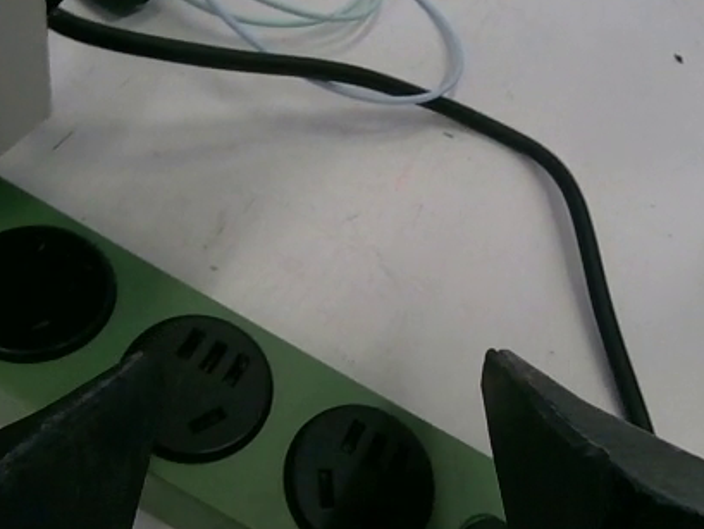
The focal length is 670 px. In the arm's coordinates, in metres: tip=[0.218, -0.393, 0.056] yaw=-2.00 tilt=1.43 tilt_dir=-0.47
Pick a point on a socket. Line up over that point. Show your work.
Socket: at (217, 374)
Spot straight below the gripper: (305, 399)
Offset right in the picture ~ -0.021 m
Offset up in the picture ~ 0.003 m
Picture right, in the arm's axes = (cos(yaw), sin(yaw)) = (cos(-2.00), sin(-2.00)) = (-0.416, -0.909)
Picture up, in the arm's axes = (-sin(yaw), cos(yaw)) = (0.909, -0.416)
Move = offset right * picture right + offset up * picture up = -0.021 * (-0.416, -0.909) + 0.003 * (0.909, -0.416) = (0.011, 0.018) m
Goal = tip + move = (0.218, -0.393) + (0.011, 0.018) = (0.229, -0.375) m
Distance to move = sqrt(0.011**2 + 0.018**2) = 0.021 m
Lined up before moving (within 0.02 m)? 0.021 >= 0.02, so no
